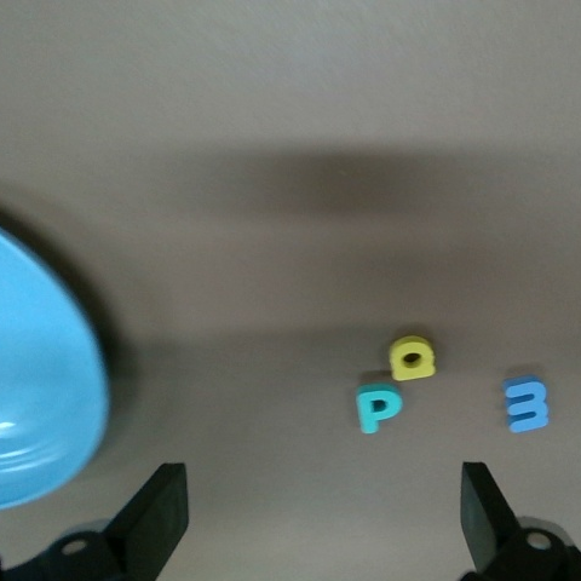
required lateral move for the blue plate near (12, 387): left
